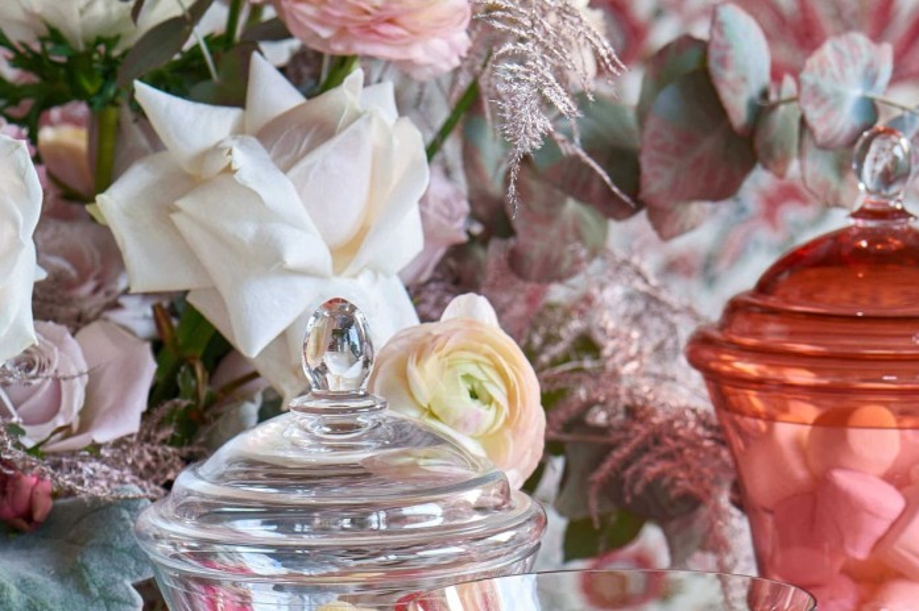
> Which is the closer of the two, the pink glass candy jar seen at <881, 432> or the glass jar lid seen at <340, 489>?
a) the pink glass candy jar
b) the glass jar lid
b)
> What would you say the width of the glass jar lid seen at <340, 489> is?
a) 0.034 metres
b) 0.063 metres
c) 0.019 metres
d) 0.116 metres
d)
